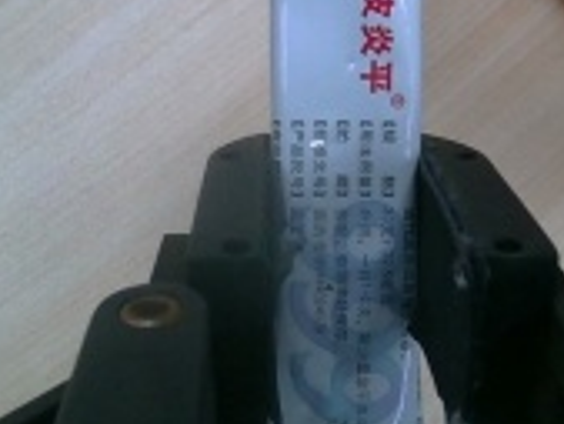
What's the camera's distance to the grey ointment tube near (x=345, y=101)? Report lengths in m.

0.095 m

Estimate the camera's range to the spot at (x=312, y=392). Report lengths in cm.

9.9 cm

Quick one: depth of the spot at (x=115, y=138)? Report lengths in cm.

16.5 cm

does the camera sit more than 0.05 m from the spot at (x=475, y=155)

yep

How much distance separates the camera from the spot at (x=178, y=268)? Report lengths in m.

0.085 m

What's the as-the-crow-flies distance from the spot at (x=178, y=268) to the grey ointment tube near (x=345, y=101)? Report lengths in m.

0.031 m

